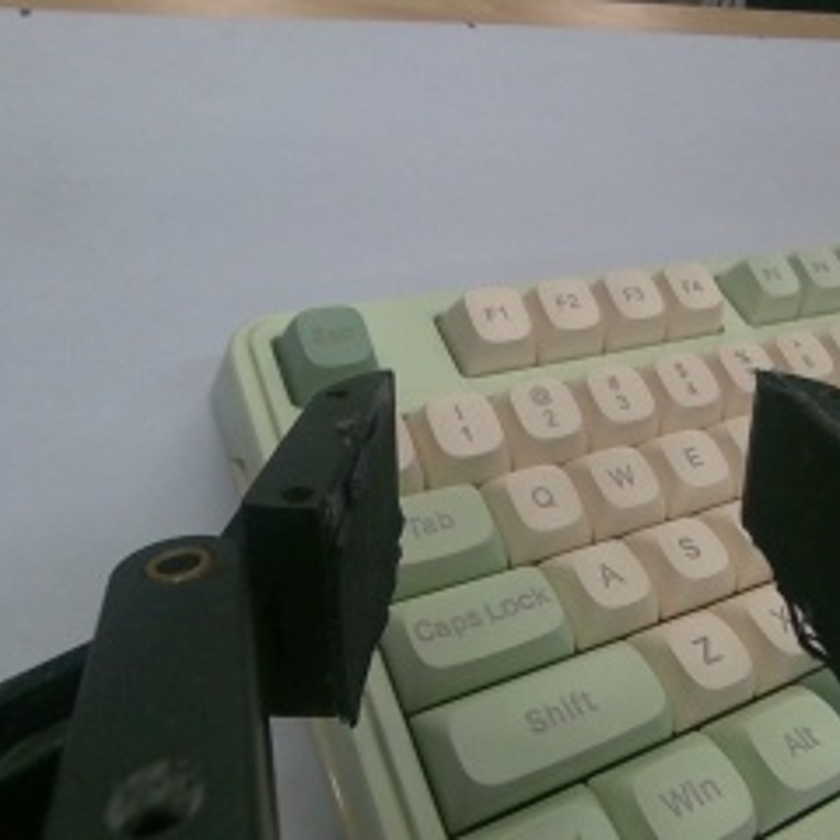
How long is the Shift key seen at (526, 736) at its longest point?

approximately 4.0cm

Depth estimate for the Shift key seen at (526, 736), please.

approximately 11.5cm

